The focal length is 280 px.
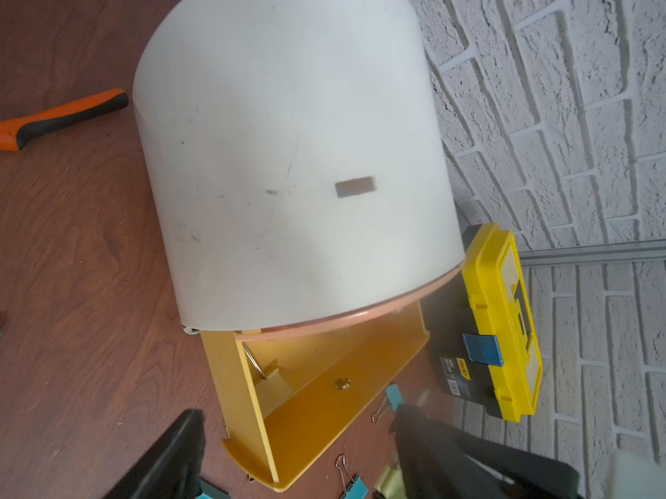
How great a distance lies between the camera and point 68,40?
24.2 cm

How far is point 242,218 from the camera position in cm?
14.2

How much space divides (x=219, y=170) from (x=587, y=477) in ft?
2.791

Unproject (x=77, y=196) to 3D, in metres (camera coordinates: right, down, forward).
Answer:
(-0.239, -0.047, 0.238)

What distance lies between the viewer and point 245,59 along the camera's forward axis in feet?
0.453

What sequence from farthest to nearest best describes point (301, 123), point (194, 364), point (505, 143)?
point (505, 143), point (194, 364), point (301, 123)

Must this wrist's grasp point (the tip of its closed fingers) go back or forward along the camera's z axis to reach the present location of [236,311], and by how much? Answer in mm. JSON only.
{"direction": "forward", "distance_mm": 54}

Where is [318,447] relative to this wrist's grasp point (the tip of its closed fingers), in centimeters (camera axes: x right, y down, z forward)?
(-0.1, 8.2, 10.7)

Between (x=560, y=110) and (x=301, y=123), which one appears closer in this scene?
(x=301, y=123)

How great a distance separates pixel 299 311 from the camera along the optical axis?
0.461 feet

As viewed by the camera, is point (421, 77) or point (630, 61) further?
point (630, 61)

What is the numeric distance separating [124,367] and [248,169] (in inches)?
9.74

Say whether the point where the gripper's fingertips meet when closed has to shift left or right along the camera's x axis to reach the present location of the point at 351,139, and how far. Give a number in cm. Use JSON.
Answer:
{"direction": "right", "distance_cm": 1.9}

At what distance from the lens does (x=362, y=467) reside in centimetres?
48.9

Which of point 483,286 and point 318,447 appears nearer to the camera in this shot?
point 318,447

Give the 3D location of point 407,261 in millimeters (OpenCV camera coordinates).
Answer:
(40, 7, 159)

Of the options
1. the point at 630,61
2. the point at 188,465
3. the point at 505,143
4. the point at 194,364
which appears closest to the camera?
the point at 188,465

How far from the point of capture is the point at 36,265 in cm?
21.4

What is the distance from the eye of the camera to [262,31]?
13.8 cm

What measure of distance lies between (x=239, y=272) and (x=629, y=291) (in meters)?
0.870

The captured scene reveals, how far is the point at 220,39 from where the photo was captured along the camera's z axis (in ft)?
0.456

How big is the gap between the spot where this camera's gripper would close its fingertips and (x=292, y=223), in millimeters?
80

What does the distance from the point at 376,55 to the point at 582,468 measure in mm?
824

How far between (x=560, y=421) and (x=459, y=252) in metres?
0.693

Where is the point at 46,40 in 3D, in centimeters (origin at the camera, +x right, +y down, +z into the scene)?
(-26.0, -17.8, 23.1)

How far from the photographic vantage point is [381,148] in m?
0.157

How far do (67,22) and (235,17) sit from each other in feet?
0.807
